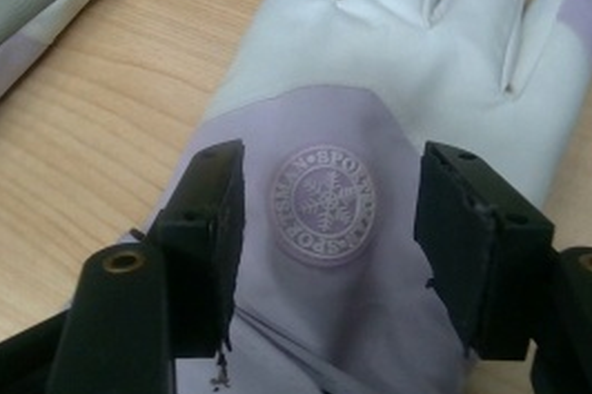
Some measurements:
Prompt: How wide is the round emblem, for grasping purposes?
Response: 1.2 in

